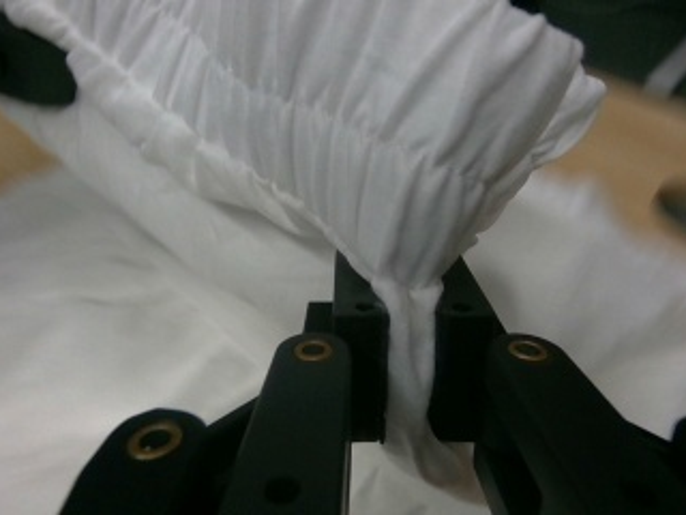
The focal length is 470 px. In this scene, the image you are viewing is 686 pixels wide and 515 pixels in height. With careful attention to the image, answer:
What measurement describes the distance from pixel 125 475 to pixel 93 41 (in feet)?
0.429

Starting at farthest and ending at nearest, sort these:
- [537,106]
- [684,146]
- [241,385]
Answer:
[684,146]
[241,385]
[537,106]

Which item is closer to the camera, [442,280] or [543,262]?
[442,280]

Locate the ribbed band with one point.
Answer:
(322, 106)

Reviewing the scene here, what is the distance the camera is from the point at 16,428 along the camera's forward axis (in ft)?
0.688

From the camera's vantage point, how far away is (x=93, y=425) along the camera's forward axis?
0.683 feet

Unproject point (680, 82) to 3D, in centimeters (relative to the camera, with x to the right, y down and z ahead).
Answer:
(95.6, -49.5, 130.2)

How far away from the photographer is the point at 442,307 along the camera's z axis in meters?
0.080

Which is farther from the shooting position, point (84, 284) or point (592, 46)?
point (592, 46)

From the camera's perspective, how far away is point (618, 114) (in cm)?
31.6

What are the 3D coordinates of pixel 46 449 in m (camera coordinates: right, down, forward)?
(-0.130, 0.084, 0.203)

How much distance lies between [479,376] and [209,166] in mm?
82

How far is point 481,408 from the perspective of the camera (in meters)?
0.077

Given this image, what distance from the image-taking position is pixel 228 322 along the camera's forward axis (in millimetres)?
235

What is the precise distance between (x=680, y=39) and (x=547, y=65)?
184.4 centimetres

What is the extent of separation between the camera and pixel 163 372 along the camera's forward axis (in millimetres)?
222

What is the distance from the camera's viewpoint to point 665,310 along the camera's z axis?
22.5 centimetres
